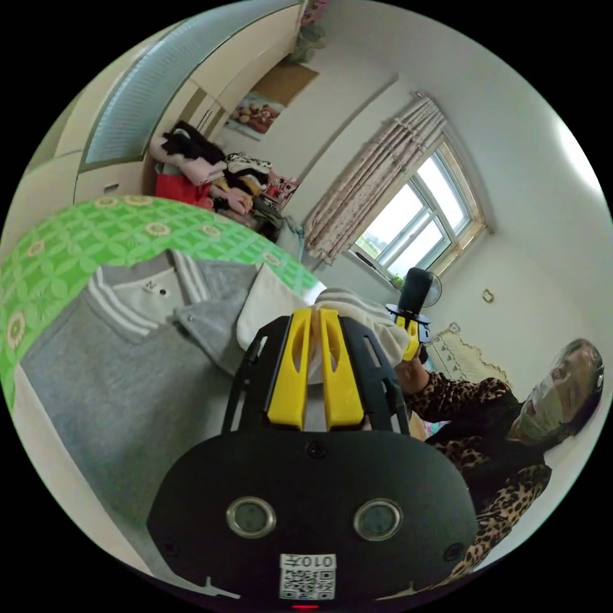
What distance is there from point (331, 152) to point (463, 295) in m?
3.21

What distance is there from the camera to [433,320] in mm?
2966

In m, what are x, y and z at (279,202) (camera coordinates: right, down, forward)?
(-0.341, -1.296, 1.861)

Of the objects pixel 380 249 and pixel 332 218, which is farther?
pixel 380 249

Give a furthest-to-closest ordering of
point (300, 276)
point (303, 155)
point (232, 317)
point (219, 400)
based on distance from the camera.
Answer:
point (303, 155) → point (300, 276) → point (232, 317) → point (219, 400)

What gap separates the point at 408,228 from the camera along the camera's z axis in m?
2.66

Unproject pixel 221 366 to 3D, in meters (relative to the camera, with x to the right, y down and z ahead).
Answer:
(-0.133, 0.082, 0.248)

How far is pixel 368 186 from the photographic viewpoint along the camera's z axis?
65.53 inches

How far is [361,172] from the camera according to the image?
154.9cm

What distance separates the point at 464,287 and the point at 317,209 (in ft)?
9.86

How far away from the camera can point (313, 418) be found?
0.30 m

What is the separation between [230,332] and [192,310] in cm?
7.9

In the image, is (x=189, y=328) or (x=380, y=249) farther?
(x=380, y=249)

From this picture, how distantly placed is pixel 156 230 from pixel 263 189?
5.054 feet

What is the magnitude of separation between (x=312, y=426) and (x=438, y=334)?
3.40 m

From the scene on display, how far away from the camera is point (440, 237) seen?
2759 millimetres

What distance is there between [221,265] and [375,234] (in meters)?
2.90

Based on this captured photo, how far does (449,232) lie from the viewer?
250.3 cm

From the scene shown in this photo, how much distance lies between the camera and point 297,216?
1.99m

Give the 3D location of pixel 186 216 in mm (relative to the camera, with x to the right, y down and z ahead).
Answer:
(-447, -350, 510)

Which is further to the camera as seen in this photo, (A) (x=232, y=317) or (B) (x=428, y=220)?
(B) (x=428, y=220)

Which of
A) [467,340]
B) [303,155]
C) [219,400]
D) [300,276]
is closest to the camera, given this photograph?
[219,400]

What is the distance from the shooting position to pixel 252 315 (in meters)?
0.37
